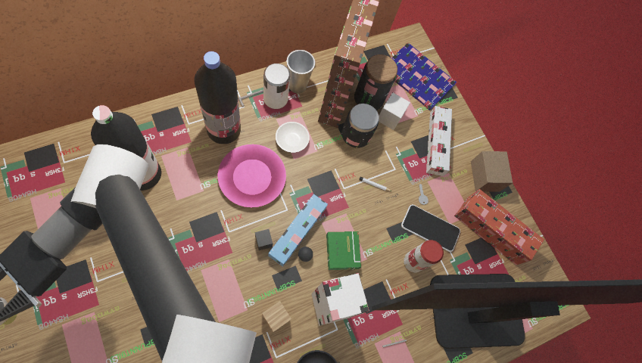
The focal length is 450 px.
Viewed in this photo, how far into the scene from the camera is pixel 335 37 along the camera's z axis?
1491 mm

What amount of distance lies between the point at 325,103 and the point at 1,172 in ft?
2.593

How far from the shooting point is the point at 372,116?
44.40 inches

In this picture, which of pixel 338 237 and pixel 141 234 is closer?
pixel 141 234

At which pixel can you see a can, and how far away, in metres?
(423, 256), 0.994 metres

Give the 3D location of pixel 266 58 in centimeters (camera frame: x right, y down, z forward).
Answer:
(-17.4, -39.0, 144.0)

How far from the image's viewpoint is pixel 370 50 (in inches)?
52.20

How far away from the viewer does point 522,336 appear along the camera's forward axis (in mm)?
1084

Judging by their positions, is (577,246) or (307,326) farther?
(577,246)

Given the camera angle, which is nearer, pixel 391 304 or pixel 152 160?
pixel 391 304

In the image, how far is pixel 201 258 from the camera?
1.064 meters

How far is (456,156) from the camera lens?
1.241m

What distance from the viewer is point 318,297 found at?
38.08 inches

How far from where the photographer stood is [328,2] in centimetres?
131.1

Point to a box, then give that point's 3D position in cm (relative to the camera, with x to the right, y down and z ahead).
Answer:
[439, 141], at (31.4, -10.5, 120.2)

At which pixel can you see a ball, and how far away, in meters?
[305,254], 1.062 meters

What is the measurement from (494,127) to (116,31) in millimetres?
1842

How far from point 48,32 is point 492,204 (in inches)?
43.51

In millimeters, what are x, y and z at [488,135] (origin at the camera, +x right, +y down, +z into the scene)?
(845, -231, 2288)

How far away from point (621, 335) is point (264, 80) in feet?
6.434
